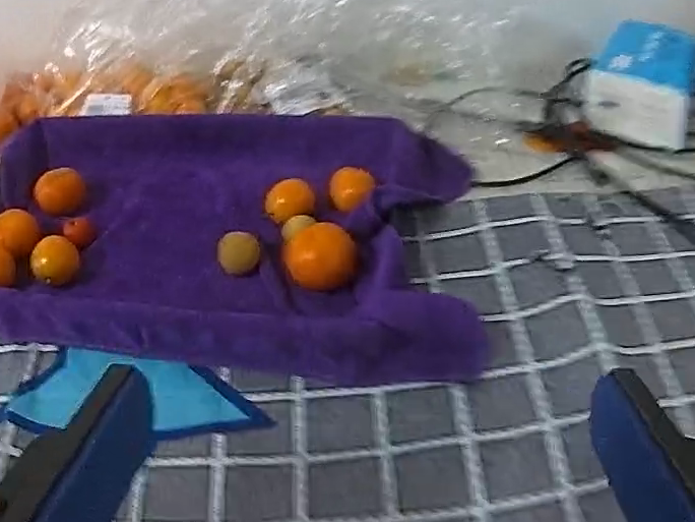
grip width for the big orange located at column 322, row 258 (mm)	44
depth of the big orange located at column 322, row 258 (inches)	14.3
